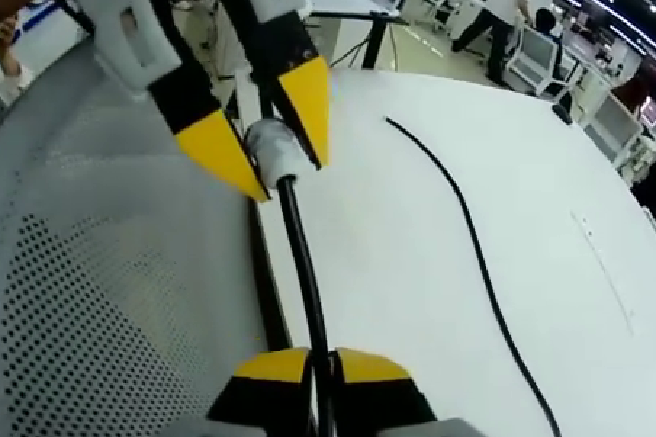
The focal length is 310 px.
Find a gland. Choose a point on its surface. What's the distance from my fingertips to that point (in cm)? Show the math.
Where the fingertips would meet: at (335, 354), depth ≈ 12.5 cm
Gland: at (272, 150), depth ≈ 11.7 cm
Ahead = object depth - fingertip depth = 11.7 - 12.5 = -0.8 cm
Right of the fingertips ≈ -2.5 cm
Down from the fingertips ≈ -8.7 cm
Distance = √(ahead² + right² + down²) = √((-0.8)² + (-2.5)² + (-8.7)²) = 9.1 cm
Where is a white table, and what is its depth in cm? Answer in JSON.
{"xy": [559, 198], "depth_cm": 48.5}
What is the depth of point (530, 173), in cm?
50.9
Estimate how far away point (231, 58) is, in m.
1.681
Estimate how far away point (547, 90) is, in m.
2.101
